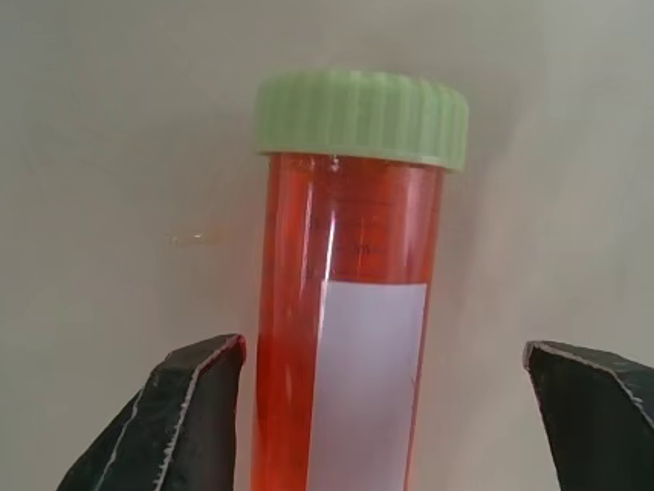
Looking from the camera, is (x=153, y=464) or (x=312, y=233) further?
(x=312, y=233)

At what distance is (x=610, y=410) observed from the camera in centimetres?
7.5

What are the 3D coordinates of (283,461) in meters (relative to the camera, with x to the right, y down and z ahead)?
(-0.007, 0.035, 0.097)

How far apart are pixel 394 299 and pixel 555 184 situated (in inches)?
1.97

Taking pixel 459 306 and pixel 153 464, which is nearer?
pixel 153 464

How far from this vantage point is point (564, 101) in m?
0.123

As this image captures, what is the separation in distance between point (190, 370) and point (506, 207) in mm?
73

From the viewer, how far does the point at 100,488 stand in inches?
2.39

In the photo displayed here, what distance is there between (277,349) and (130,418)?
0.103ft

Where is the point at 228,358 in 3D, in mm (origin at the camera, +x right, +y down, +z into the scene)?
(-16, 18, 96)

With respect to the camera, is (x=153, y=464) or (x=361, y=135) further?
(x=361, y=135)

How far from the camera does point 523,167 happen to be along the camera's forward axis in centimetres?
12.3

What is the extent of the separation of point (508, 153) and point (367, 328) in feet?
0.172

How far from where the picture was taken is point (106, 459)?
6.4 cm

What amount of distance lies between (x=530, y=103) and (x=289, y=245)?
0.062m

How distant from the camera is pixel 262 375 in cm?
10.0

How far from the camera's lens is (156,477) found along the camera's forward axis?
0.061 m

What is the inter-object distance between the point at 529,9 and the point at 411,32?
0.96 inches

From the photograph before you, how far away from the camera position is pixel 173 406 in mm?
71

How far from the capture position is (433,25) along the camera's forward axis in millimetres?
122

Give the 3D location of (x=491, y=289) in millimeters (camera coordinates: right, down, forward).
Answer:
(33, 9, 121)
